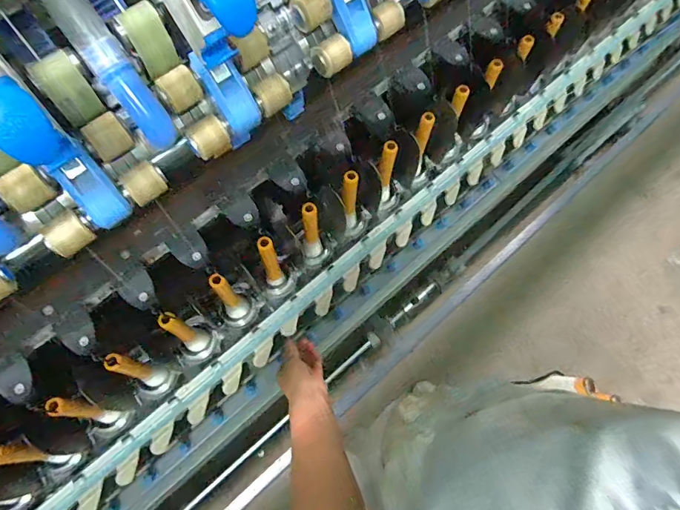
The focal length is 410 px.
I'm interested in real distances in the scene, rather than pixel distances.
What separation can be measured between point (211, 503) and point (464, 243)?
3.743ft

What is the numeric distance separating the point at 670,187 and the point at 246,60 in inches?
78.05

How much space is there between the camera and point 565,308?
4.745ft

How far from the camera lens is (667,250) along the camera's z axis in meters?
1.46

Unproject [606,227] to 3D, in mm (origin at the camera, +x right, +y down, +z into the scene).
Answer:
(933, -95, 1531)

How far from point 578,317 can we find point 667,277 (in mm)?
322

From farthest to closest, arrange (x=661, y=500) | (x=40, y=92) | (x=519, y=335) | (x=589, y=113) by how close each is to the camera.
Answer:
(x=519, y=335)
(x=589, y=113)
(x=40, y=92)
(x=661, y=500)

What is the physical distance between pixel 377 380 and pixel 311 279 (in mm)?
716

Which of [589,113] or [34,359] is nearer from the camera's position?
[34,359]

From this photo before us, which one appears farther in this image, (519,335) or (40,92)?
(519,335)

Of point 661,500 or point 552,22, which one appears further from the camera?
point 552,22

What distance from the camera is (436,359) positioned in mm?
1365

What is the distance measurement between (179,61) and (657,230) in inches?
65.03

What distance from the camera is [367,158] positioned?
543 mm

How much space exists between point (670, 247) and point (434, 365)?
881 mm

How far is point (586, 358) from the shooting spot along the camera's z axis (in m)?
1.42

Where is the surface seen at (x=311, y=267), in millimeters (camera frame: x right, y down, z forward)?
(-44, 18, 615)

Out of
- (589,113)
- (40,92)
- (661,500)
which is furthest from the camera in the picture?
(589,113)

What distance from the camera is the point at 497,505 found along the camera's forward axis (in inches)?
9.91

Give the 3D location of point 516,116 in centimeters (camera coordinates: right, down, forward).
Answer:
(29.7, -23.6, 72.7)

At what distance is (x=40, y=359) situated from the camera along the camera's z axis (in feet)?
1.34

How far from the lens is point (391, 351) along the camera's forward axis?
4.197 ft

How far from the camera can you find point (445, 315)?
139.0cm
